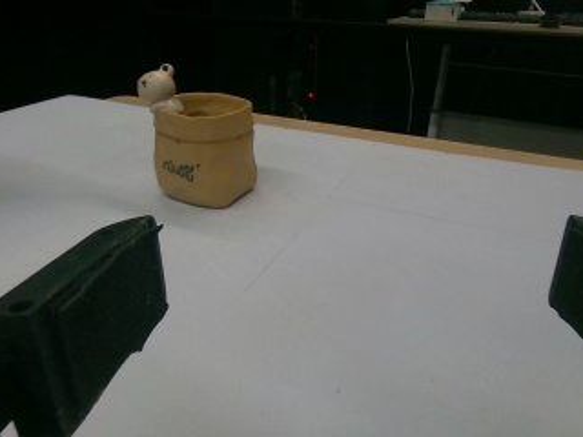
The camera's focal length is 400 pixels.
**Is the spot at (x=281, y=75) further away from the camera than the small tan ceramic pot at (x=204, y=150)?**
Yes

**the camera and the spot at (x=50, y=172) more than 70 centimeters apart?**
No

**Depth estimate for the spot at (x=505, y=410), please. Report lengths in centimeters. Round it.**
16 centimeters

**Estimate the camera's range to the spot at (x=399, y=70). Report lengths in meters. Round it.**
1.64 meters

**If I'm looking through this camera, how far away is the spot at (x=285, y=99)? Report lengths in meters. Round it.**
2.03 meters

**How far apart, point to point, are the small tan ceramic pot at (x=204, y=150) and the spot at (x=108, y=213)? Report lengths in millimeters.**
98 millimeters

